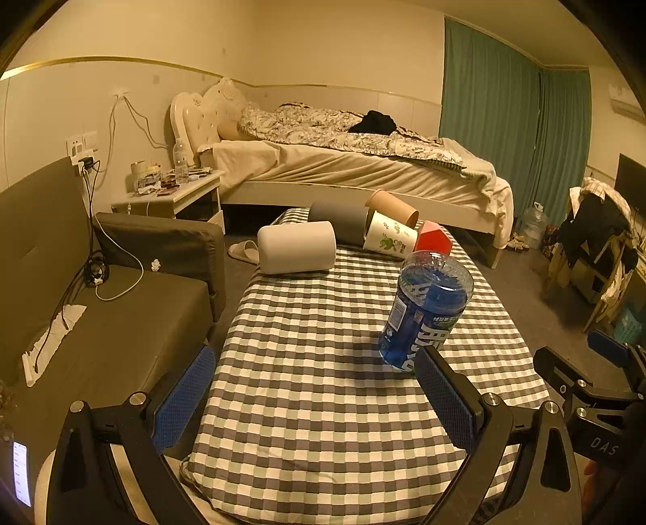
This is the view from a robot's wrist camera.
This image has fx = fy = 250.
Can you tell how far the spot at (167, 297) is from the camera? 59.5 cm
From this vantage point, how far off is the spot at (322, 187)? 124.8 cm
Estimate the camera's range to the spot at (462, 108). 202.0 cm
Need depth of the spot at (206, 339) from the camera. 77.3 cm
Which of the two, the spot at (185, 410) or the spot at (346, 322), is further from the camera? The spot at (346, 322)
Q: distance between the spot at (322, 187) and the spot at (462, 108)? 238.7 cm
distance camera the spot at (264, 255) 31.9 cm
